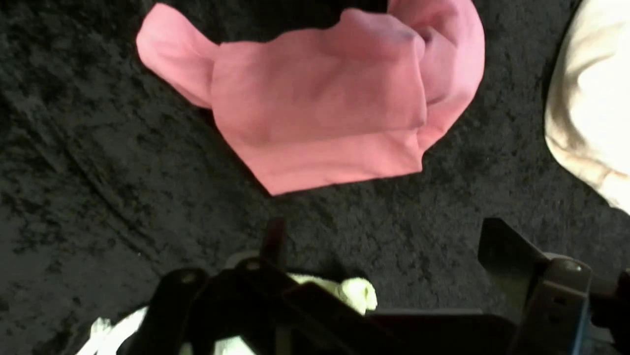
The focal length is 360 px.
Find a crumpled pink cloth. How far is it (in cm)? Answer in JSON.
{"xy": [320, 103], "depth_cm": 22.0}
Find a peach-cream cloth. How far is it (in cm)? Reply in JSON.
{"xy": [601, 99], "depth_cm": 29.1}
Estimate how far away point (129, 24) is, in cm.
25.0
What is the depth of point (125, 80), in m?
0.259
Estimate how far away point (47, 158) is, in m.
0.263
